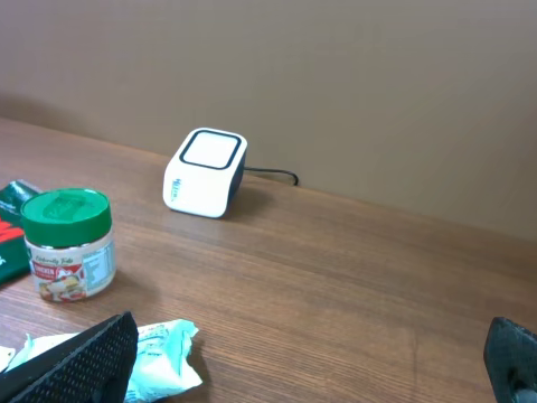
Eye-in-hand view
The forward distance from the fingertips along the gripper's axis to the white scanner near column 206, row 166 is 39.2cm.
Projected onto the approach axis, the distance from the fingertips to the small container near column 66, row 222 comes to 18.5cm.
Seen from the wrist camera, the small container near column 66, row 222 is offset from the fingertips by 19.9cm left.
The side-to-side move that centers the gripper on the white scanner near column 206, row 166 is 14.4cm left.
